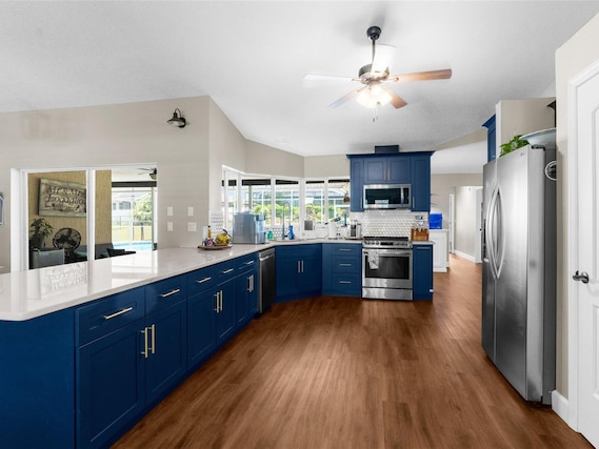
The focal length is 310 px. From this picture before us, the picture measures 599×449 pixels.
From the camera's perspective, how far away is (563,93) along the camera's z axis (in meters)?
1.93

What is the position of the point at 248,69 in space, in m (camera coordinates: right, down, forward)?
(-0.53, -1.63, 3.26)

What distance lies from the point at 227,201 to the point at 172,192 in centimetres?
95

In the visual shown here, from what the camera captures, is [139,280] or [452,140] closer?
[139,280]

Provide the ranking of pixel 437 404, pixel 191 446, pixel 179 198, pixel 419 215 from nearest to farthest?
pixel 191 446 → pixel 437 404 → pixel 179 198 → pixel 419 215

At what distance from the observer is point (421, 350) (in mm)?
2845

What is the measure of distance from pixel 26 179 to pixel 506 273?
5.96 meters

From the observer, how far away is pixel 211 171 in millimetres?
3918

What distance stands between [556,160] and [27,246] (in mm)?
6146

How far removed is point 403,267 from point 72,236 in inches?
188

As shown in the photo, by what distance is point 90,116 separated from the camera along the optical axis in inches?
164

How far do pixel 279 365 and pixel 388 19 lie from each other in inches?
116

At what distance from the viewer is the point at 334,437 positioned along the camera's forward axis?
1.70 metres

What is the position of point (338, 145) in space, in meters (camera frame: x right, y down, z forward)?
(0.71, -1.42, 5.50)

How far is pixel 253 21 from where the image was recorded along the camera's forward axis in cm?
254

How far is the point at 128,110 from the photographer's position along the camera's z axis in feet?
13.3

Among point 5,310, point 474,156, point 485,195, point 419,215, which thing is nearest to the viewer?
point 5,310

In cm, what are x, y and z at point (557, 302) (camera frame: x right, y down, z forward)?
(169, 51, 194)

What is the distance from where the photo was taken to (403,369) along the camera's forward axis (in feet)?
8.12

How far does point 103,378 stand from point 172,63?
2948 millimetres

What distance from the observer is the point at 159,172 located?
13.2 ft

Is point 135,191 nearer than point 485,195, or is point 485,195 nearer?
point 485,195

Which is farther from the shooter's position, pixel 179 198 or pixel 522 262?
pixel 179 198
